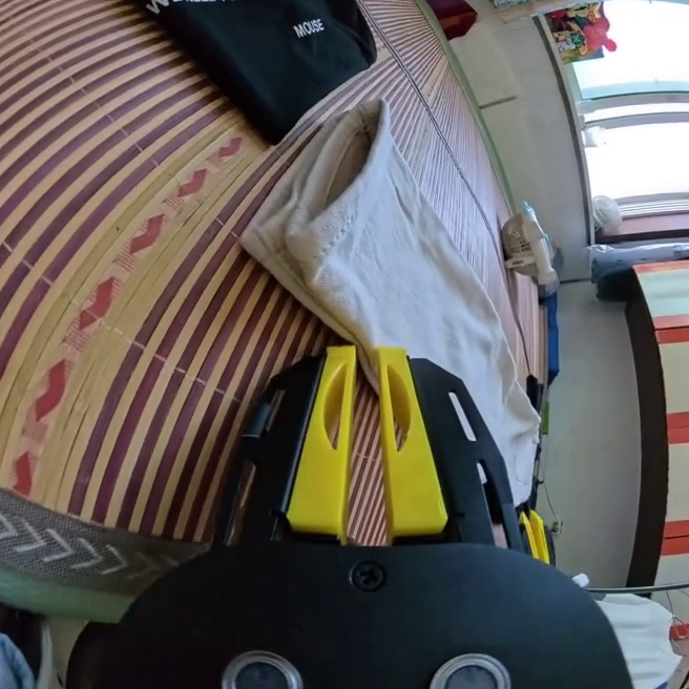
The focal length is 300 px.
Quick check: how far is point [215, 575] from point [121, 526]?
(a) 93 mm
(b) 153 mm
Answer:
(a) 93 mm
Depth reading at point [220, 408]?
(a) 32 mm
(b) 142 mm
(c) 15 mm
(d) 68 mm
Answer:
(b) 142 mm
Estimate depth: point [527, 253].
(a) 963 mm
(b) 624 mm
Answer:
(a) 963 mm
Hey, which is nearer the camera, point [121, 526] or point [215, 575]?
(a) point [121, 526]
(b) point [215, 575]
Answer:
(b) point [215, 575]
